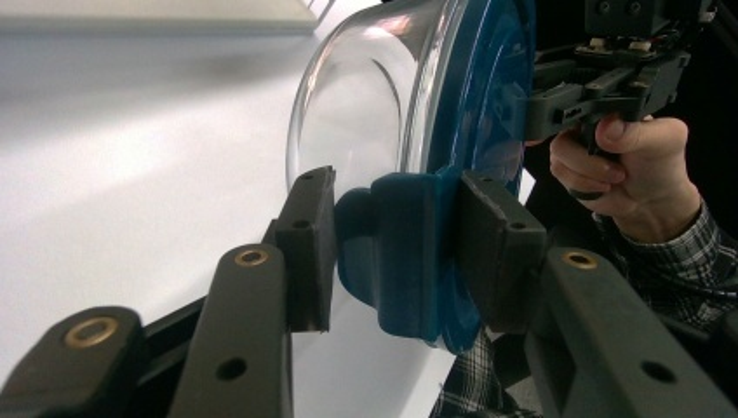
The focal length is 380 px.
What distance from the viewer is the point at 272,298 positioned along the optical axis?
0.07 meters

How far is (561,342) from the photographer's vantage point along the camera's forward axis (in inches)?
2.89

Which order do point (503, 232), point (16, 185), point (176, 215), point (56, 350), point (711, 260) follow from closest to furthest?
point (56, 350)
point (503, 232)
point (16, 185)
point (176, 215)
point (711, 260)

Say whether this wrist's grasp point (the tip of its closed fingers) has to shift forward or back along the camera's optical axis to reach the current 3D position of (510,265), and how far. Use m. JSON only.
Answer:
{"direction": "back", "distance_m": 0.025}

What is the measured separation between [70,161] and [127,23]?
4.10 inches

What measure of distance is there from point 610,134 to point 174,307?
25.5 cm

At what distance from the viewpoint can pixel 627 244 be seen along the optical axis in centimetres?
33.0

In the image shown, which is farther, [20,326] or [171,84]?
[171,84]

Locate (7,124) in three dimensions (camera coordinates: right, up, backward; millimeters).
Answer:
(-165, 39, -171)

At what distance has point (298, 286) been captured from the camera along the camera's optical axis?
0.276 feet

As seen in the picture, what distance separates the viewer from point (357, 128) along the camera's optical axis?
15.1 centimetres

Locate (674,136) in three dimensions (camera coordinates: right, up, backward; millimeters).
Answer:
(190, 45, -233)

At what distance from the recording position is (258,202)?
0.23 meters

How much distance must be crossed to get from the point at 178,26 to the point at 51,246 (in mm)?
175

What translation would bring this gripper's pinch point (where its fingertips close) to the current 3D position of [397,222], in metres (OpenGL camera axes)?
(0.003, -0.008, 0.000)

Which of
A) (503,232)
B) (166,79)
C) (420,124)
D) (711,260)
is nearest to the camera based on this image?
(503,232)

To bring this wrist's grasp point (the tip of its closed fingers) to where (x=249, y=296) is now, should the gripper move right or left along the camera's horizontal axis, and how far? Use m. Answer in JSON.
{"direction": "left", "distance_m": 0.025}

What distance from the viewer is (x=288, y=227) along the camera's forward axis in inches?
3.27

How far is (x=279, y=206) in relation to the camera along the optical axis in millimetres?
243

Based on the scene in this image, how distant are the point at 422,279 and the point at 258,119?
0.679 feet

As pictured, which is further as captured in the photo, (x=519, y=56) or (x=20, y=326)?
(x=519, y=56)

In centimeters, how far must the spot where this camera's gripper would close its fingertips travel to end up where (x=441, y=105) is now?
3.5

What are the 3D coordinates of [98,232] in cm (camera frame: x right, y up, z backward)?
(-12.3, -1.1, -17.0)

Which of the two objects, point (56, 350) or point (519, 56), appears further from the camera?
point (519, 56)

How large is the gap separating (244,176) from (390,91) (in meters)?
0.13

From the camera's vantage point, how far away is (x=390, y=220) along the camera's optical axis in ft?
0.36

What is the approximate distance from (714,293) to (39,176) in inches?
18.64
